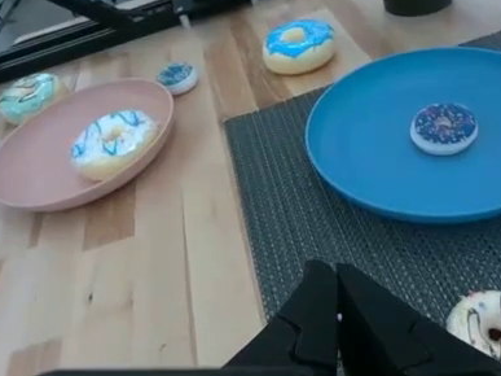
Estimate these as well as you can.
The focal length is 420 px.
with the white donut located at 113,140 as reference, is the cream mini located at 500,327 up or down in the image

down

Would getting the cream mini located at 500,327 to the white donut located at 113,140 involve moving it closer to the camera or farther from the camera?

farther

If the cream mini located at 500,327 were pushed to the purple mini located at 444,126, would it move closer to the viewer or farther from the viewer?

farther

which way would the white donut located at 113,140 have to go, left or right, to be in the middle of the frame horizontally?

right

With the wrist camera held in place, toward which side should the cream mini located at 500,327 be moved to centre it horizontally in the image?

left

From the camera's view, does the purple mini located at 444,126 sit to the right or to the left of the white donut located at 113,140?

right

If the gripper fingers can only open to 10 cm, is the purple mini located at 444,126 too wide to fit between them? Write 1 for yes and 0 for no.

0

